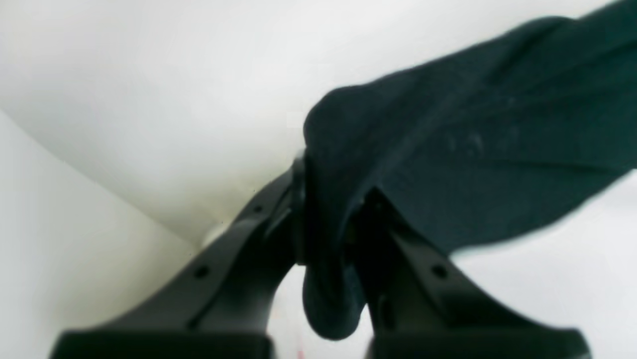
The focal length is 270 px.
1. Can you tell how far the spot at pixel (565, 292) is from the camera?
~41 centimetres
2. How far is the spot at pixel (38, 192) from where the picture was taken?
~45 centimetres
3. Is the spot at pixel (144, 288) set back farther from the camera than the spot at pixel (13, 306)?
yes
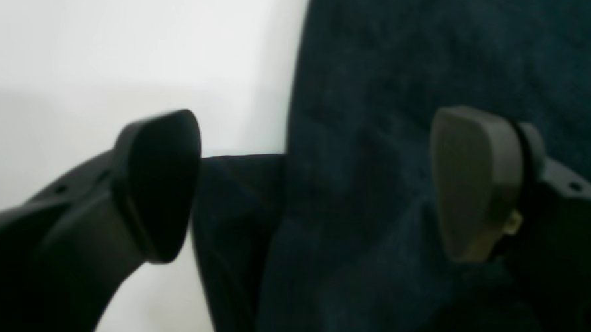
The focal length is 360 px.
4. Can you tell how far the spot at pixel (285, 65) is from the camera?
~17 centimetres
5. How far is the spot at pixel (273, 179) from where the picture was taken?
~15 centimetres
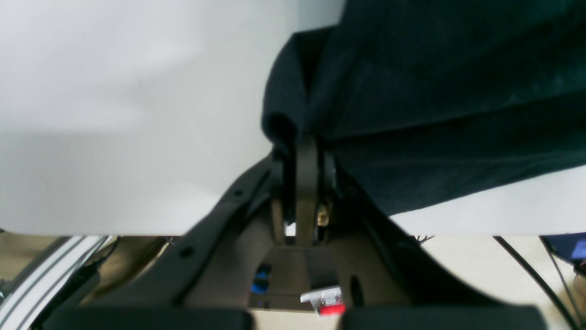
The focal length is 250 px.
6. Can you tell how far the spot at pixel (67, 214) is from the camera?
~19 centimetres
7. How far is the spot at pixel (78, 100) from where the picture was taken?
~15 centimetres
